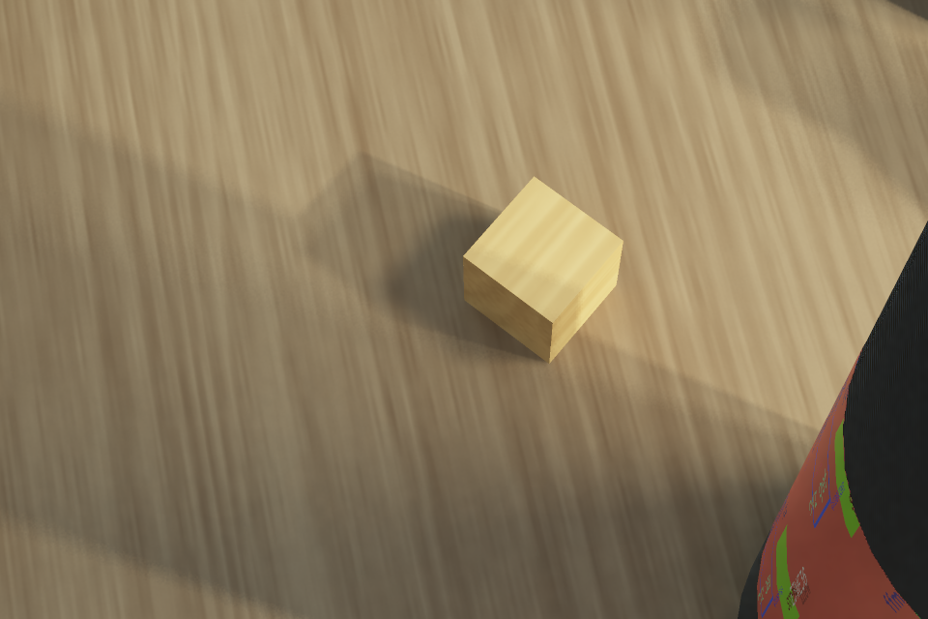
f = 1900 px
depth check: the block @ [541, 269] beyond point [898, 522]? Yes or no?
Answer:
Yes
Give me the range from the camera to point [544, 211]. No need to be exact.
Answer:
490 mm
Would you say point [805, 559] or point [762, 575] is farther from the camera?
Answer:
Point [762, 575]
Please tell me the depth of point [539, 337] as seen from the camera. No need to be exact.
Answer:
494 mm
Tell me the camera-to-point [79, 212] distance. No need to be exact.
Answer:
524 mm
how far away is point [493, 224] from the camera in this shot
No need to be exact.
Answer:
489 mm
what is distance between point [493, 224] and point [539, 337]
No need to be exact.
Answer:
32 mm
